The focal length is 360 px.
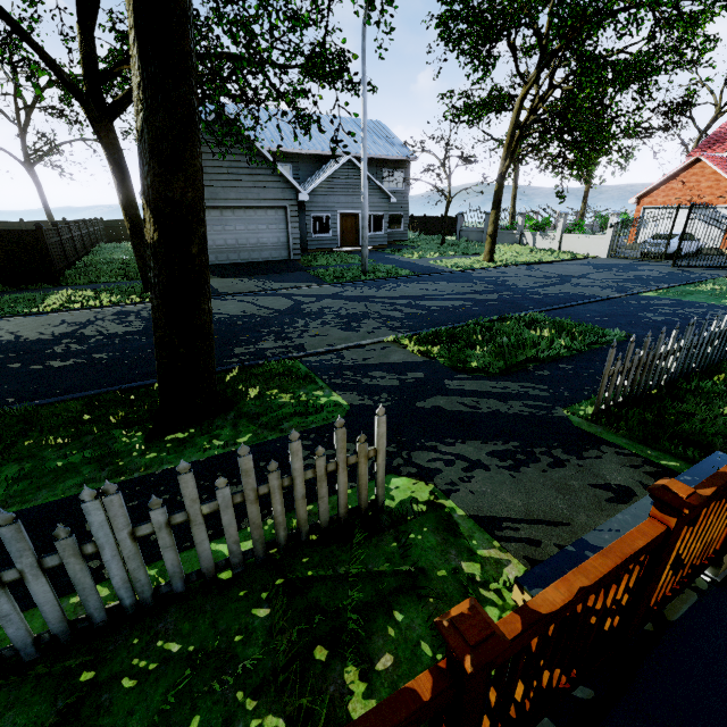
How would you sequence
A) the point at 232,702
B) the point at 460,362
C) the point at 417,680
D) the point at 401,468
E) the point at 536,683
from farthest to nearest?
the point at 460,362 > the point at 401,468 > the point at 232,702 > the point at 536,683 > the point at 417,680

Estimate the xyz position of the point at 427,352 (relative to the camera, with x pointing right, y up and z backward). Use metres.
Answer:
(1.30, 0.22, -7.38)

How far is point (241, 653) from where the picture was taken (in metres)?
2.29

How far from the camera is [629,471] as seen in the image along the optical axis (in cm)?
382

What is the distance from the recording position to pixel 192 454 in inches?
168

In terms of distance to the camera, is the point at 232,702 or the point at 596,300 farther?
the point at 596,300

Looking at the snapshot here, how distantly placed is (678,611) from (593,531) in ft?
2.55

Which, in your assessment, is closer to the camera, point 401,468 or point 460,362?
point 401,468

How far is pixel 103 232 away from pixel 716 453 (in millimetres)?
38169

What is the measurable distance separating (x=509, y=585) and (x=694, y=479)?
2.22 meters

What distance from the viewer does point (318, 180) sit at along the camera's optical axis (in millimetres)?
22328

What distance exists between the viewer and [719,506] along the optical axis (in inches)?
73.4

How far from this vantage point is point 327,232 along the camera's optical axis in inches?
933

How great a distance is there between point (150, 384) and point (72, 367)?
2106 mm

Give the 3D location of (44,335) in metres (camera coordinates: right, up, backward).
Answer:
(-7.71, 0.67, -8.80)

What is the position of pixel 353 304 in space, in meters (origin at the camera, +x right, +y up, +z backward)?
(-0.30, 1.84, -11.43)

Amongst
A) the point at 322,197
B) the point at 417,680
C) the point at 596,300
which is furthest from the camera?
the point at 322,197

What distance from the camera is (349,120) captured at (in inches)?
1133

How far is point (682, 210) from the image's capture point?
80.8 ft

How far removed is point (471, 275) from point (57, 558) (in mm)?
16641

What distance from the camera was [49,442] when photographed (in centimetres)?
455

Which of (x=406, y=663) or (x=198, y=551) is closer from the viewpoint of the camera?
(x=406, y=663)

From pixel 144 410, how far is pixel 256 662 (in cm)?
421
